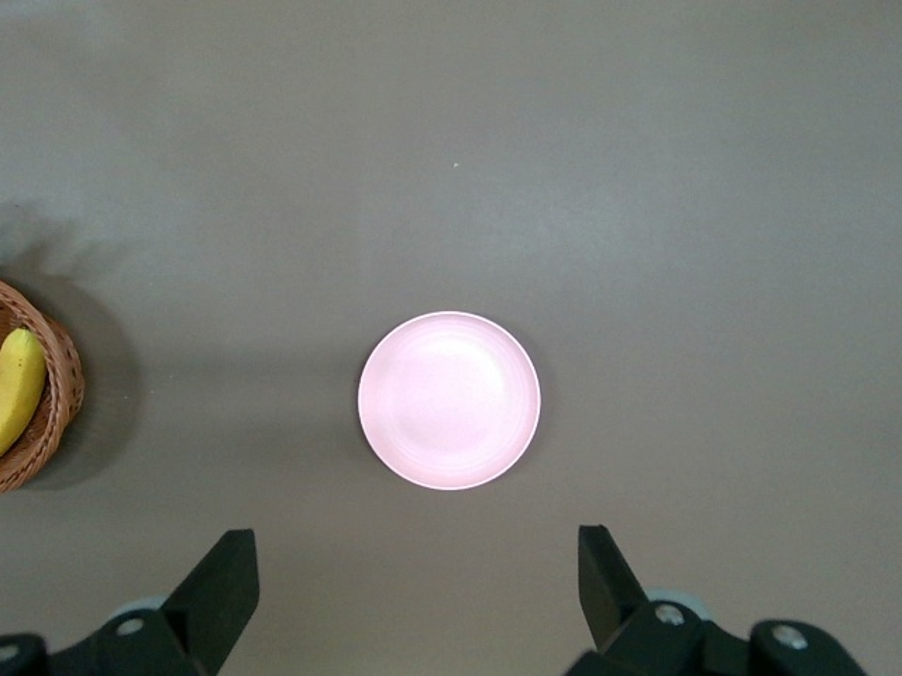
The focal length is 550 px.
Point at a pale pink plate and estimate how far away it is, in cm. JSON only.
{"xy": [448, 400], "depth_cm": 60.8}
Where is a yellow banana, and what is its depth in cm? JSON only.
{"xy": [23, 366], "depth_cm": 54.7}
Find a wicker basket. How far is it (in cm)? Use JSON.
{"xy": [64, 387], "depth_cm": 54.9}
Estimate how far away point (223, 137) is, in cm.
58.7
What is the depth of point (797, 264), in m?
0.595
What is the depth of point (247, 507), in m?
0.630
